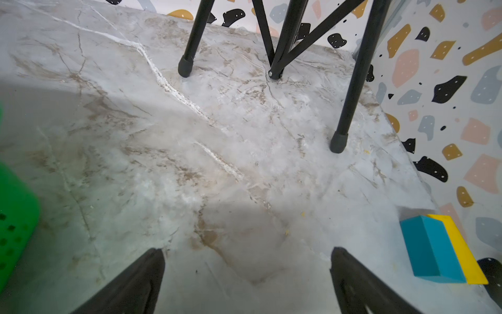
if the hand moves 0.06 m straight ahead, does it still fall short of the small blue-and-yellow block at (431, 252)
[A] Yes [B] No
B
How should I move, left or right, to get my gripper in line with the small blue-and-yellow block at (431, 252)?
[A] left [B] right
B
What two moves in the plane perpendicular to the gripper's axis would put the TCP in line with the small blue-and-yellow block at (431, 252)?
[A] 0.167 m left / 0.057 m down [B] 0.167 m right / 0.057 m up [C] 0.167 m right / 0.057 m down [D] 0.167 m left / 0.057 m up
C
